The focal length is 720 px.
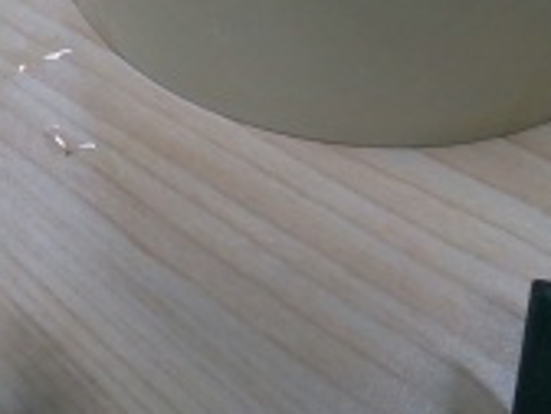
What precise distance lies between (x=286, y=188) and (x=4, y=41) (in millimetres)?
65

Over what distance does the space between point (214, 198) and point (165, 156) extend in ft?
0.042

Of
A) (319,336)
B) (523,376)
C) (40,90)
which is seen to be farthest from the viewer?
(40,90)

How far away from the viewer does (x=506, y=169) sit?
134 mm

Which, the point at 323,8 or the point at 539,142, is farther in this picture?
the point at 539,142

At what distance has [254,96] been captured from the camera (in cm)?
12.8

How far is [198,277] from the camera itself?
0.115 m

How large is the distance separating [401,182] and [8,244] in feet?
0.227

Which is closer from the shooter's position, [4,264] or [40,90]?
[4,264]

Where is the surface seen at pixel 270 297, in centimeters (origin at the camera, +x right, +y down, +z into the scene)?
(-0.1, 1.5, 11.5)

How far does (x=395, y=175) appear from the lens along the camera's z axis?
13.1 centimetres

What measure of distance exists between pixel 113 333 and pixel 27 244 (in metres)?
0.022

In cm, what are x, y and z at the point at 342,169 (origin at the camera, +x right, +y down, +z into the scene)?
(1.2, -0.6, 13.1)

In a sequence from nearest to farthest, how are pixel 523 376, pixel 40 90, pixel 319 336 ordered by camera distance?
pixel 523 376 < pixel 319 336 < pixel 40 90

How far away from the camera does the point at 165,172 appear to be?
127 millimetres

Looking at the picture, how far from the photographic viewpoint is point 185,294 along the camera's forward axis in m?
0.114

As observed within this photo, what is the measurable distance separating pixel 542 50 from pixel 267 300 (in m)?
0.059

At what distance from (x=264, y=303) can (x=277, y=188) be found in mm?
23

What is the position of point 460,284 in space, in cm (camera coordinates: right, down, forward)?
(3.0, 1.3, 12.0)

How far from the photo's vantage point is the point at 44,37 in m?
0.143

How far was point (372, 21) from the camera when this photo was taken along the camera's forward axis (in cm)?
11.0

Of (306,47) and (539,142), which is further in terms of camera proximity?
(539,142)

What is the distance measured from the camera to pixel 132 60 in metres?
0.139
